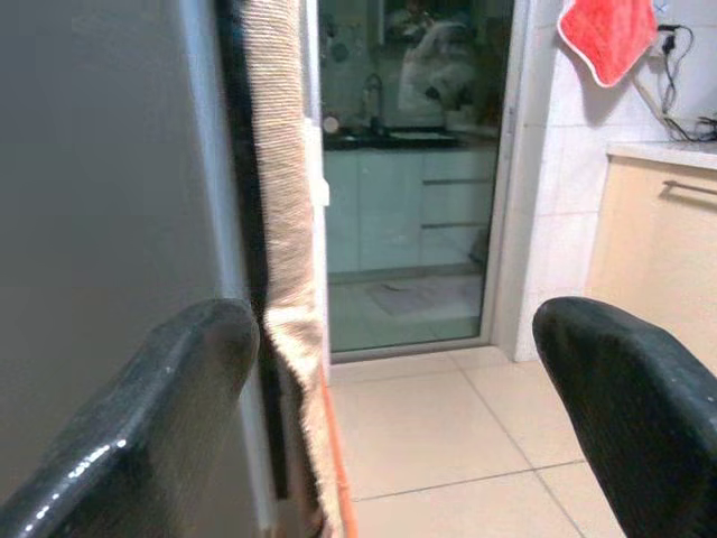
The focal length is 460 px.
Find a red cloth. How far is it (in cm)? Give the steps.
Pixel: (605, 35)
Edge pixels: (565, 44), (654, 44)
Apparent span = 654 - 565 = 89 px
Physical span: about 23.0 cm
Depth = focal length * physical span / apparent span = 460 * 23.0 / 89 = 118.9 cm
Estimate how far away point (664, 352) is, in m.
0.066
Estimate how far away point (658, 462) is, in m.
0.062
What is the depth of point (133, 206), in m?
0.199
